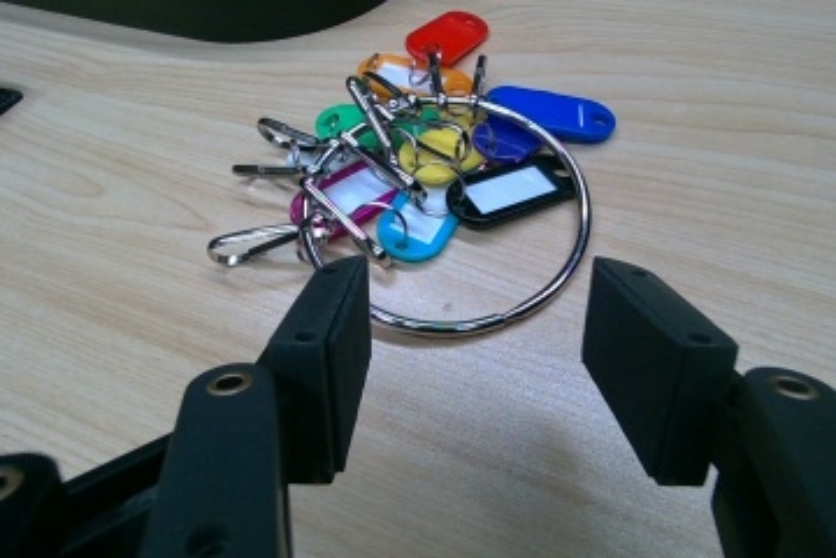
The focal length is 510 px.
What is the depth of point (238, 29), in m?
0.225
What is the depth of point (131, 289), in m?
0.153
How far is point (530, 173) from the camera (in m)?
0.166
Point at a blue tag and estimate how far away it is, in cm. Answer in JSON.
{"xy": [577, 119], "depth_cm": 17.7}
